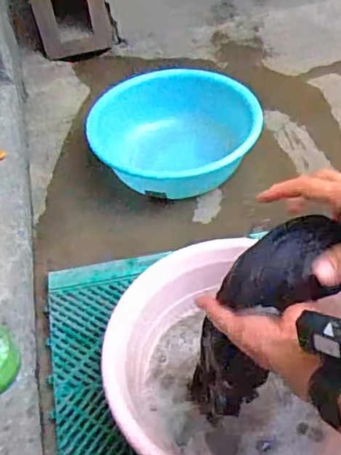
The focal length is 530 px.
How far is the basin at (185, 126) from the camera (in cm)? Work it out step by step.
Endpoints: (85, 132), (261, 132)
True size ≈ 39.5 cm
Apparent size = 261 − 85 = 176 px
Depth = focal length × true size ÷ apparent size = 530 × 39.5 ÷ 176 = 118.9 cm
